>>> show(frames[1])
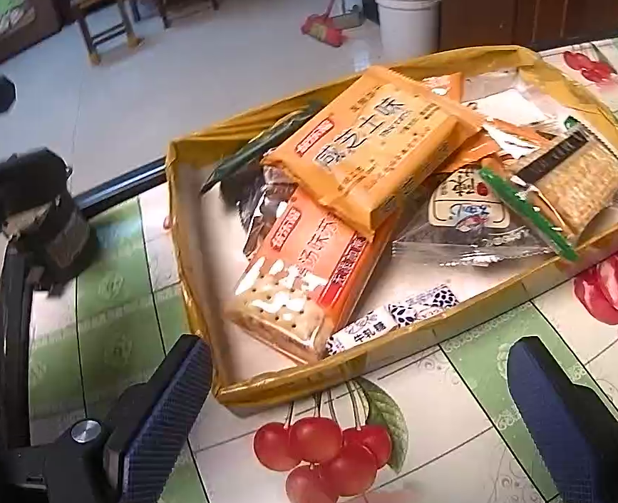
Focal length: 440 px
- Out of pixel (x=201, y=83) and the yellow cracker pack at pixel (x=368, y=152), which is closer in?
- The yellow cracker pack at pixel (x=368, y=152)
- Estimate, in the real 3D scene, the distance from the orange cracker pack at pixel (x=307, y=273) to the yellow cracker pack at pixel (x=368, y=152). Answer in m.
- 0.068 meters
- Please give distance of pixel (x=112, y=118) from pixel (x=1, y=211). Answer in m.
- 2.152 meters
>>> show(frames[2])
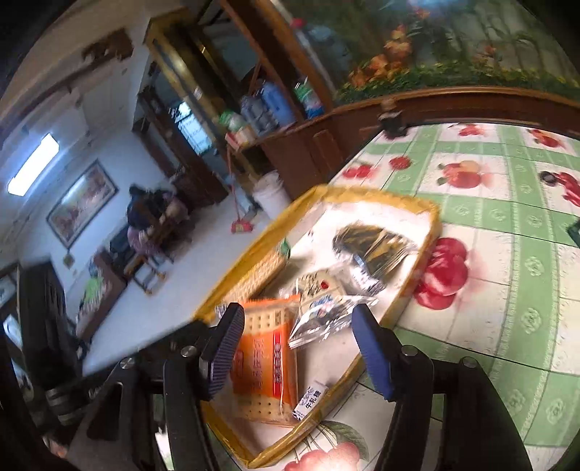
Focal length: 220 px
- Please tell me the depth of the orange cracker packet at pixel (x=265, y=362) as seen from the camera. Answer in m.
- 0.165 meters
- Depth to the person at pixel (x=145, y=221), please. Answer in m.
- 2.467 meters
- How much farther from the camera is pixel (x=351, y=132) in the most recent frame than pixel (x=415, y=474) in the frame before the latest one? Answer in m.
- 1.027 meters
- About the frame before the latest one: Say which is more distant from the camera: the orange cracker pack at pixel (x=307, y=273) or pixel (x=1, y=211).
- The orange cracker pack at pixel (x=307, y=273)
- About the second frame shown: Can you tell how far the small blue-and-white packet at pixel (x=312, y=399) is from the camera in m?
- 0.136 meters
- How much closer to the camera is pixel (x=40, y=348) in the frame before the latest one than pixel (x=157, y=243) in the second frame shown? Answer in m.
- 2.428 meters
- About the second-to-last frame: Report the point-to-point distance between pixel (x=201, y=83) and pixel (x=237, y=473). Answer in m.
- 2.113 meters
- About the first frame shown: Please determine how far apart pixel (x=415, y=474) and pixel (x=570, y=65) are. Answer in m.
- 0.398 meters
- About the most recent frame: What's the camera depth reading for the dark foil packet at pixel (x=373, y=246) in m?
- 0.198 meters
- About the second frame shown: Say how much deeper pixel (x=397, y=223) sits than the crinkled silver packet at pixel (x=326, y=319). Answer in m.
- 0.075 meters
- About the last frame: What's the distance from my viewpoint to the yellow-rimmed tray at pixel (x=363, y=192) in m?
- 0.265 meters
